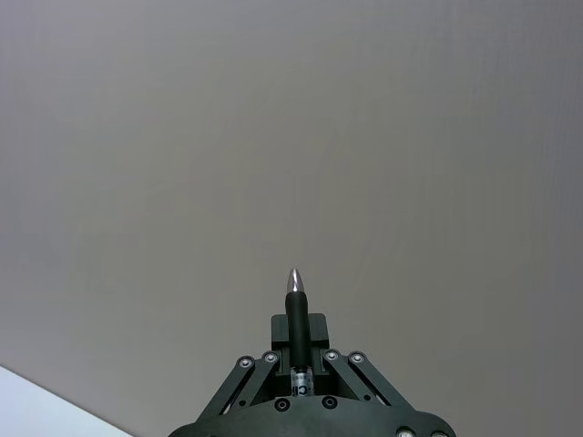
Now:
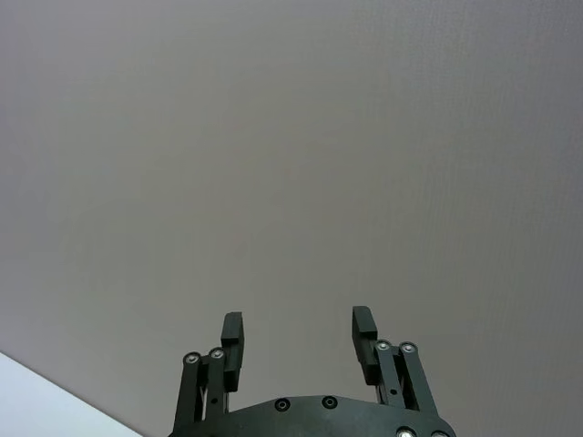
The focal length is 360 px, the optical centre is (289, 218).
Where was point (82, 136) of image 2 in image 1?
[77, 167]
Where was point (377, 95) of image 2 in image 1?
[344, 119]
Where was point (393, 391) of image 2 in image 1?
on the gripper
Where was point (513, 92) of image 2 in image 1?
[466, 112]
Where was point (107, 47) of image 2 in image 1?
[94, 83]
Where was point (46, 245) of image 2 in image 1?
[51, 272]
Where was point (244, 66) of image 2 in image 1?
[221, 96]
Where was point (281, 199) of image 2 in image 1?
[264, 221]
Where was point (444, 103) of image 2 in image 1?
[406, 125]
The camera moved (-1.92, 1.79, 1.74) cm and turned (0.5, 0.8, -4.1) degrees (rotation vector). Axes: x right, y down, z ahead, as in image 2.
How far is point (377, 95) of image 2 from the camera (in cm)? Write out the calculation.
Same point in image 1: (344, 119)
Lens distortion: small
With the camera's turn undone = (344, 119) rotated by (-0.5, -0.8, 4.1) degrees = (346, 127)
Disparity in y = 127 - 95 = 32 px
Pixels from centre = 127 - 218 = -91 px
Depth = (focal length · move down - pixels from centre · move ahead) / disparity = (360 · 1.79 - (-91) · 1.74) / 32 = (644.4 - (-158.34)) / 32 = 802.74 / 32 = 25.1 cm
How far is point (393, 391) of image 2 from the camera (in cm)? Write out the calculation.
Same point in image 1: it moves with the camera, so can't triangulate
Estimated depth ≈ 12.3 cm
